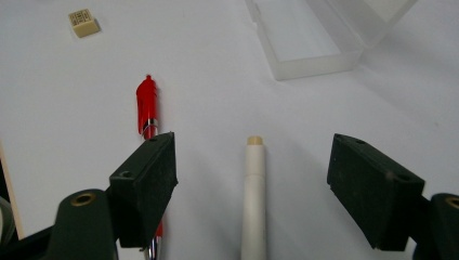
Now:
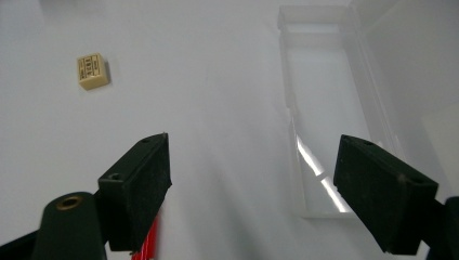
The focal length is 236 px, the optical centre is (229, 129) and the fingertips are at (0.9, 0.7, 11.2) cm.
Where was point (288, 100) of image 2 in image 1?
[253, 16]
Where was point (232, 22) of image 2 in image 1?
out of view
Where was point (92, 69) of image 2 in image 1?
[83, 18]
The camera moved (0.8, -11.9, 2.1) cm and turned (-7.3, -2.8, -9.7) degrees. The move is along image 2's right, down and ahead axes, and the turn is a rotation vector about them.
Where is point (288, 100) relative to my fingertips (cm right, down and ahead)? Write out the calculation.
Match in image 1: (253, 16)
Lens distortion: small
Corrected for the turn = (253, 16) rotated by (7.3, 2.8, 9.7) degrees = (290, -17)
Disparity in y = -17 - 100 = -117 px
Pixels from centre = -17 - 129 = -146 px
Depth = (focal length · move down - pixels from centre · move ahead) / disparity = (236 · (-11.9) - (-146) · 2.1) / (-117) = (-2808.4 - (-306.6)) / (-117) = -2501.8 / (-117) = 21.4 cm
Right of the camera = (x - centre x) · depth / focal length = (288 - 229) · 21.4 / 236 = 5.3 cm
Down from the camera = (y - centre y) · depth / focal length = (100 - 129) · 21.4 / 236 = -2.6 cm
From the fingertips = (right, down, depth) - fingertips = (5.3, -2.6, 21.4) - (0.9, 0.7, 11.2) = (4.4, -3.3, 10.2) cm
Between the fingers? no
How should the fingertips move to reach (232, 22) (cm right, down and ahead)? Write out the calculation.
Match in image 1: out of view, so can't triangulate
Estimated depth ≈ 27.0 cm
Right of the camera ≈ 0.3 cm
Down from the camera ≈ -12.4 cm
From the fingertips = (right, down, depth) - fingertips = (0.3, -12.4, 27.0) - (0.9, 0.7, 11.2) = (-0.6, -13.1, 15.8) cm
Between the fingers? no
